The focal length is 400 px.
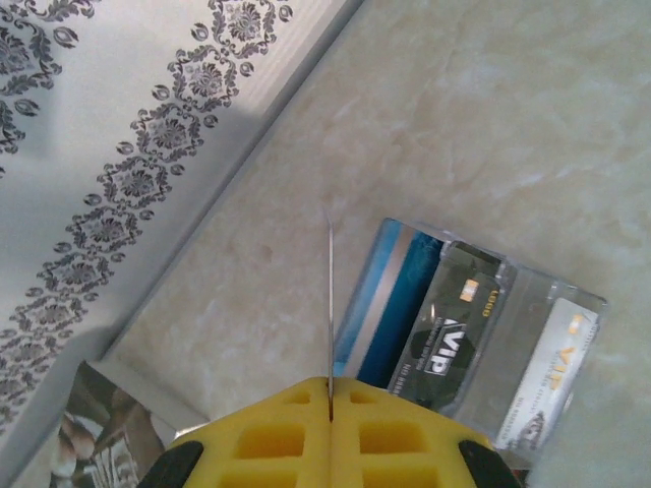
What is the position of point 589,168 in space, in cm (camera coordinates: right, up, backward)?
(17.0, 5.2, -25.5)

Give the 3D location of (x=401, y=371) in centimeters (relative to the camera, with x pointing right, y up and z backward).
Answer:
(3.7, -6.1, -19.8)

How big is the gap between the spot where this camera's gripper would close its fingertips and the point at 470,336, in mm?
144

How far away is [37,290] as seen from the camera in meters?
0.39

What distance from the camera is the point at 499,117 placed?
28.9 cm

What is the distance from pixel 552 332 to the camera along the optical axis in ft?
0.70

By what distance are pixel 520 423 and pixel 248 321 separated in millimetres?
240

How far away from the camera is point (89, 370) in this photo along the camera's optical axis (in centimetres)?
42.3

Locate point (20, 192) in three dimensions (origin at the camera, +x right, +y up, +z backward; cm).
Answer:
(-24.5, 4.5, -31.8)

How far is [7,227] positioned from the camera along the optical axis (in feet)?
1.08

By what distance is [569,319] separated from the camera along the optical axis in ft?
0.72

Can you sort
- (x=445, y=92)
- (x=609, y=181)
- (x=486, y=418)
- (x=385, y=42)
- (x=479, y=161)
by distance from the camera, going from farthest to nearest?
(x=385, y=42) > (x=445, y=92) > (x=479, y=161) > (x=609, y=181) > (x=486, y=418)

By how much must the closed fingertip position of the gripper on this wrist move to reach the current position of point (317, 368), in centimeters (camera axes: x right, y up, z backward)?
(-0.7, -6.4, -23.8)

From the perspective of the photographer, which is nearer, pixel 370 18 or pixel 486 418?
pixel 486 418

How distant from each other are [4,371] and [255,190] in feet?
1.13

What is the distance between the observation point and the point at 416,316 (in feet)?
0.68

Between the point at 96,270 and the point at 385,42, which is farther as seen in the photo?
the point at 96,270

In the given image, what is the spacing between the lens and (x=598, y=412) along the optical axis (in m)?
0.23

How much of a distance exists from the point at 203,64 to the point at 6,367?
38.8 cm

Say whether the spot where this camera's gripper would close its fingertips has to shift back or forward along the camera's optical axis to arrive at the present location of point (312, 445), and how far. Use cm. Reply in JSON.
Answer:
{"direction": "back", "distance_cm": 3.0}

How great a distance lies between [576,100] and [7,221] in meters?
0.44

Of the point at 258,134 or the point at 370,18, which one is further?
the point at 258,134

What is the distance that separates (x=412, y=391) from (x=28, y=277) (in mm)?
370

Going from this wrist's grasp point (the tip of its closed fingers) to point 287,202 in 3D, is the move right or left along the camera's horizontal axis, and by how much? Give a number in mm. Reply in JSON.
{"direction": "left", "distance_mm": 36}

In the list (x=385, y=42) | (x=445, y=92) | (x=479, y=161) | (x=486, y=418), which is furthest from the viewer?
(x=385, y=42)

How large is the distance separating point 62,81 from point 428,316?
0.30 meters

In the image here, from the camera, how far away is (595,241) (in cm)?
24.7
